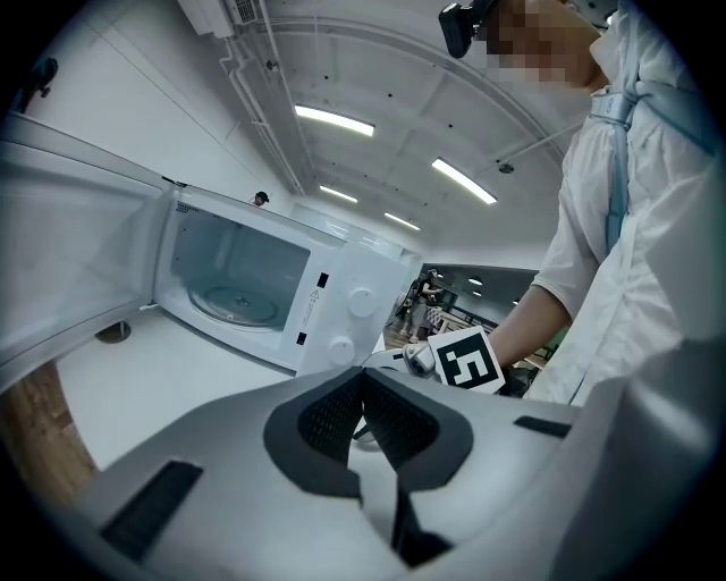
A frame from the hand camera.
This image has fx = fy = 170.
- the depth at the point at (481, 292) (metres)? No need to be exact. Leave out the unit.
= 4.7
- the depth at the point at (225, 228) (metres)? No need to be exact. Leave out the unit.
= 0.4
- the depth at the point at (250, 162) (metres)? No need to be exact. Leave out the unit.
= 2.6
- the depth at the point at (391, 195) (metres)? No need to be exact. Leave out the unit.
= 4.7
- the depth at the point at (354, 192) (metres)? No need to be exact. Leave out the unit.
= 5.0
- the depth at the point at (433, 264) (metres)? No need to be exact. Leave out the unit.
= 5.0
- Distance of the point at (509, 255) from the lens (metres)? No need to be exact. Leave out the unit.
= 2.8
